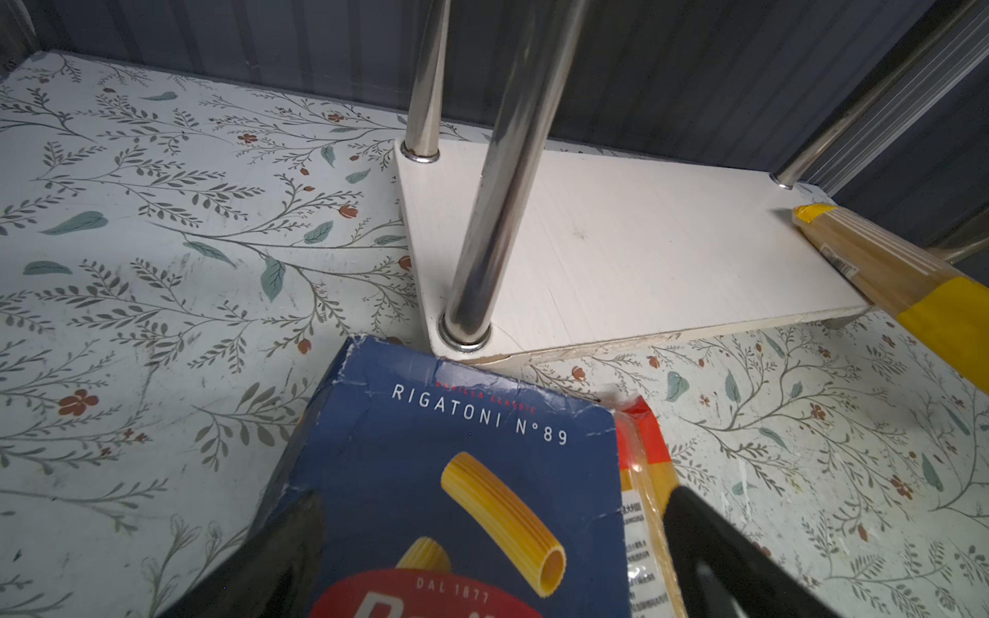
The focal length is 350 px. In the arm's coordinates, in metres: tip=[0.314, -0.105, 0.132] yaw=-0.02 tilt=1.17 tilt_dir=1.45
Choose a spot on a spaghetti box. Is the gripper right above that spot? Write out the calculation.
Spaghetti box: at (458, 466)
Going straight down, the gripper lands at: (459, 543)
Offset right in the image ≈ -0.002 m
Offset up in the image ≈ 0.027 m
Image right, in the arm's axes = (cos(yaw), sin(yaw)) = (cos(-0.02), sin(-0.02)) = (1.000, -0.020)
Image up, in the arm's axes = (-sin(yaw), cos(yaw)) = (0.020, 1.000)
Move = offset right × image right + offset up × image up = -0.002 × (1.000, -0.020) + 0.027 × (0.020, 1.000) = (-0.001, 0.027) m
Goal = tip + move = (0.314, -0.105) + (-0.001, 0.027) = (0.313, -0.078) m
Length of the move = √((-0.001)² + 0.027²) = 0.027 m
Lined up (within 0.02 m)? 0.027 ≥ 0.02, so no
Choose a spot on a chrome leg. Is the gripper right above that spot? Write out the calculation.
Chrome leg: at (544, 56)
Going straight down, the gripper lands at: (459, 543)
Offset right in the image ≈ -0.003 m
Offset up in the image ≈ 0.089 m
Image right, in the arm's axes = (cos(yaw), sin(yaw)) = (cos(-0.02), sin(-0.02)) = (1.000, -0.020)
Image up, in the arm's axes = (-sin(yaw), cos(yaw)) = (0.020, 1.000)
Move = offset right × image right + offset up × image up = -0.003 × (1.000, -0.020) + 0.089 × (0.020, 1.000) = (-0.001, 0.089) m
Goal = tip + move = (0.314, -0.105) + (-0.001, 0.089) = (0.313, -0.016) m
Length of the move = √((-0.001)² + 0.089²) = 0.089 m
Lined up (within 0.02 m)? 0.089 ≥ 0.02, so no
